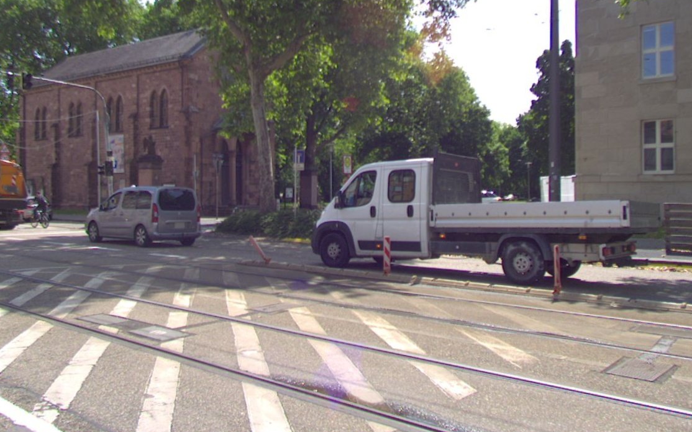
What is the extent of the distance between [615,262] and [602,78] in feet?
54.9

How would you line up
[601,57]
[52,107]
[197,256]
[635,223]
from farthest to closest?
[52,107], [601,57], [197,256], [635,223]

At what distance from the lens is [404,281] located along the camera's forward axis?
10.8 metres

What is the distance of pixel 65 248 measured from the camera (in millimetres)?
19390

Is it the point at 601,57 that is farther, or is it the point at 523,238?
the point at 601,57

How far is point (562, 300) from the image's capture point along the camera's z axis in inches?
353

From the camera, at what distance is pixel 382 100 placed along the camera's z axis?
28806 mm

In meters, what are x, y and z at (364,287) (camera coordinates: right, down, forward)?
(0.35, 1.34, 12.04)

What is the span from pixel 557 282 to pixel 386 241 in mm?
3807

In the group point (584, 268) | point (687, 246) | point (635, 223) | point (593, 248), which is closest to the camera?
point (635, 223)

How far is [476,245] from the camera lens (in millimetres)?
11334

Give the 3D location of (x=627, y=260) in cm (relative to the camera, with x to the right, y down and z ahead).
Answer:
(424, 64, 962)

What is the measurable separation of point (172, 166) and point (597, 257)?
32.8 m

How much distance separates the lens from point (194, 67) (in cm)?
3854

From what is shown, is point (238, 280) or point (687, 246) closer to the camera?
point (238, 280)

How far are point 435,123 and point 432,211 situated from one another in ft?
147

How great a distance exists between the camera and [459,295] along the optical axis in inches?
384

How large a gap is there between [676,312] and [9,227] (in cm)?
2673

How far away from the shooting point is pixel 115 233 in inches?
720

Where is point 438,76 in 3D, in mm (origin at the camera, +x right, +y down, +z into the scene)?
(8100, -11995, 54559)

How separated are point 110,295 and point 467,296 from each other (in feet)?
18.6

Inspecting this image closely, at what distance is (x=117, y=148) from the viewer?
41.8m

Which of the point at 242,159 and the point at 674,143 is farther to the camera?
the point at 242,159
